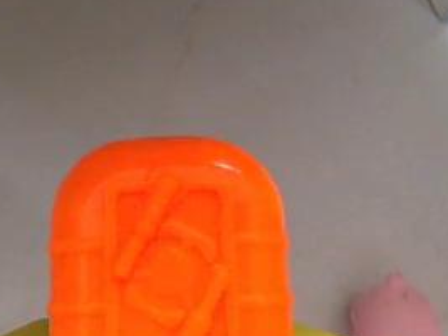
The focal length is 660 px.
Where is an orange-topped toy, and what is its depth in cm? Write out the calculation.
Location: (165, 279)
Opposite edges: (51, 282), (289, 282)
Apparent size = 289 - 51 = 238 px
Actual size ≈ 2.4 cm
Distance from the camera = focal length · actual size / apparent size = 660 · 2.4 / 238 = 6.7 cm
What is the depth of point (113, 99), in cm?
27.7
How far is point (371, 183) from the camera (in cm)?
27.4
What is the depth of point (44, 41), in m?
0.284
